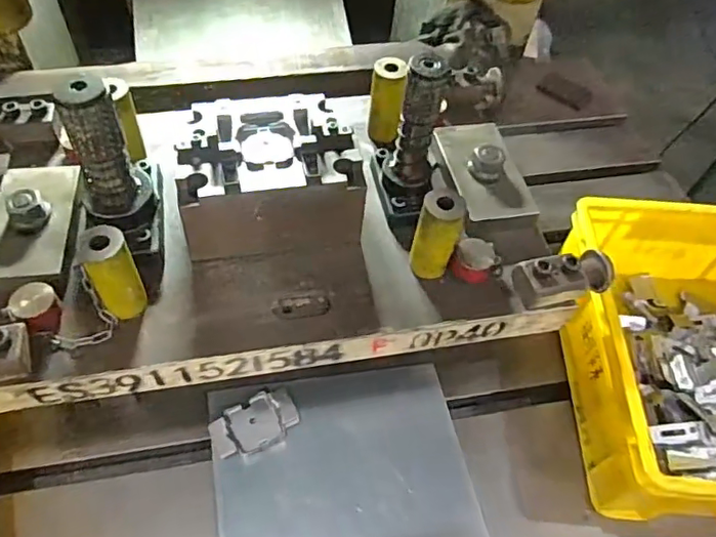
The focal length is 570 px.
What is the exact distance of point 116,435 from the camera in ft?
2.009

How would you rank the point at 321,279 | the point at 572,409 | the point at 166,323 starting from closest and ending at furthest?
the point at 166,323 < the point at 321,279 < the point at 572,409

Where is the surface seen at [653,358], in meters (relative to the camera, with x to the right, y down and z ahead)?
(0.337, 0.103, 0.673)

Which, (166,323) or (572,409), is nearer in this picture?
(166,323)

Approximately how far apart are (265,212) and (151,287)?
0.441 feet

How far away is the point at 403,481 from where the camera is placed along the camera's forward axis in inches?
23.77

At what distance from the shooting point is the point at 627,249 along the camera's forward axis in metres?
0.767

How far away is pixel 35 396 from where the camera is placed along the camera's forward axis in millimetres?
523

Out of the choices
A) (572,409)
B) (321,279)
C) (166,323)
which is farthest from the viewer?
(572,409)

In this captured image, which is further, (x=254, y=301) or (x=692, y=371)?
(x=692, y=371)

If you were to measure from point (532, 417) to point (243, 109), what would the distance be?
1.524 feet

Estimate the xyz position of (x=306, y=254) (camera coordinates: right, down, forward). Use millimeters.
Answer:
(-55, -15, 604)

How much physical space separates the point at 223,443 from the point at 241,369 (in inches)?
3.87

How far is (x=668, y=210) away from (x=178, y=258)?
1.926ft

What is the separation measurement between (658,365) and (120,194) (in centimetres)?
61.3

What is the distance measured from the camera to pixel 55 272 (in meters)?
0.549

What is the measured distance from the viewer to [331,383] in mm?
644

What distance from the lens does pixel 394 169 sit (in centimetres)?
63.4

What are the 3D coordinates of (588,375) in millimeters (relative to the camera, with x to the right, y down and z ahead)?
(259, 121, 660)

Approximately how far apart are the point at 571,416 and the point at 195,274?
0.448 meters

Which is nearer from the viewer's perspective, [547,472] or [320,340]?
[320,340]

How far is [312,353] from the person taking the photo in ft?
1.860

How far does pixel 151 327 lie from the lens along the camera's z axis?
1.771ft
